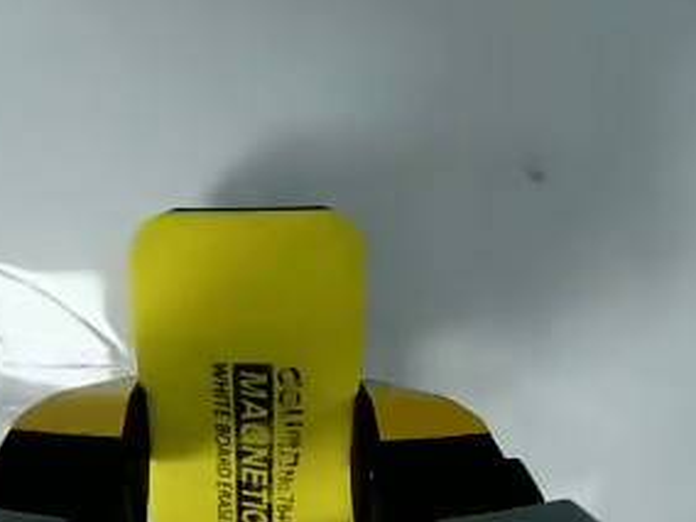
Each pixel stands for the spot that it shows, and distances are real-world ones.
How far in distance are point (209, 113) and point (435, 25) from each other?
0.073m

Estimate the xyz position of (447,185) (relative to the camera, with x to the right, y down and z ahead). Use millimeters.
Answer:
(30, -22, 151)

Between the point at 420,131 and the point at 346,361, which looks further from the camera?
the point at 420,131

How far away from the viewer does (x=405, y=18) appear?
141 mm

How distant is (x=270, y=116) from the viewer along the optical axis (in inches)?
5.57

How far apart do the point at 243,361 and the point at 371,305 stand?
6.4cm

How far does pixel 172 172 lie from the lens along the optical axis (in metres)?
0.141

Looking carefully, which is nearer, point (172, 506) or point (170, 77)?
point (172, 506)

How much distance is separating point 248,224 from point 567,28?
127 mm

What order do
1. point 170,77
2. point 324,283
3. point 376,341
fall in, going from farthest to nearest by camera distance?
point 376,341 → point 170,77 → point 324,283

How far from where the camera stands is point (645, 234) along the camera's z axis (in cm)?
16.5

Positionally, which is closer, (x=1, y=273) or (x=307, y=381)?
(x=307, y=381)

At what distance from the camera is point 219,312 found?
0.095 metres

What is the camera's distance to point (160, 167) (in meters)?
0.140

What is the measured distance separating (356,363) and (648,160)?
132 millimetres

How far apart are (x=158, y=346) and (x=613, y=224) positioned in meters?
0.147

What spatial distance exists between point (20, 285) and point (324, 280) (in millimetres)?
108

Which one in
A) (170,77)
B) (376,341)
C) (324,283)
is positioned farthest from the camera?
(376,341)

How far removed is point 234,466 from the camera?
99mm

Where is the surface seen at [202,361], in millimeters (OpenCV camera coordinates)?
(-27, 20, 95)

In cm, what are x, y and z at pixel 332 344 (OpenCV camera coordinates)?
(-0.3, 1.6, 9.8)

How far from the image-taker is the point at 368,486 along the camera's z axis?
0.084 m

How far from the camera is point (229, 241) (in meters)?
0.093
